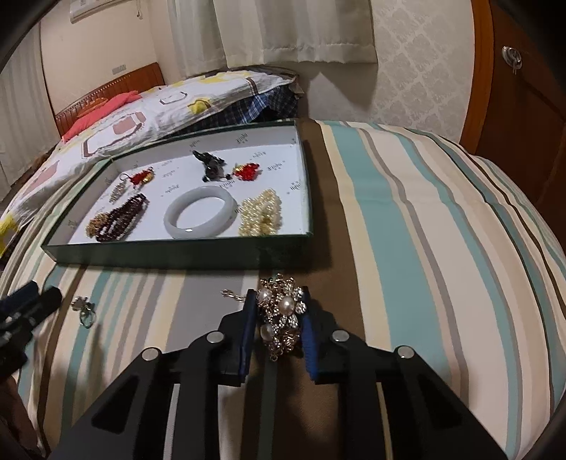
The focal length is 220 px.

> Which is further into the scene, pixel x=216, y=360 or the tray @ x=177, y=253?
the tray @ x=177, y=253
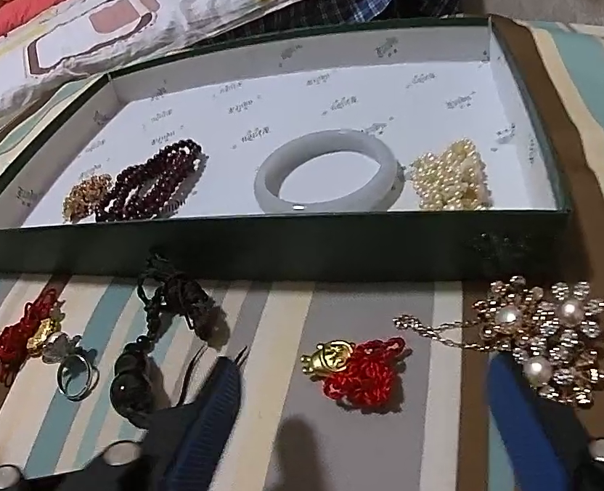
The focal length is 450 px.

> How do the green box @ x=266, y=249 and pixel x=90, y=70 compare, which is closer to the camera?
the green box @ x=266, y=249
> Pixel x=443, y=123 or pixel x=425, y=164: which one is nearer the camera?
pixel x=425, y=164
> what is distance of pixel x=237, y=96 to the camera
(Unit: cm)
32.2 centimetres
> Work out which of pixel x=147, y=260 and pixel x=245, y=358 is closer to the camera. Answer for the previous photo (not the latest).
pixel x=245, y=358
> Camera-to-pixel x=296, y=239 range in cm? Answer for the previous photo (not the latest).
12.4 centimetres
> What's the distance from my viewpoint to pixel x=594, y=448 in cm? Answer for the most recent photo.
6.4 centimetres
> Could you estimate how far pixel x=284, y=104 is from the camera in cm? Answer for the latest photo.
29.3 centimetres
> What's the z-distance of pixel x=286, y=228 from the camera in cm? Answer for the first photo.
17.4 centimetres
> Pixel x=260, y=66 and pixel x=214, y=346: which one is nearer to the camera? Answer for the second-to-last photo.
pixel x=214, y=346
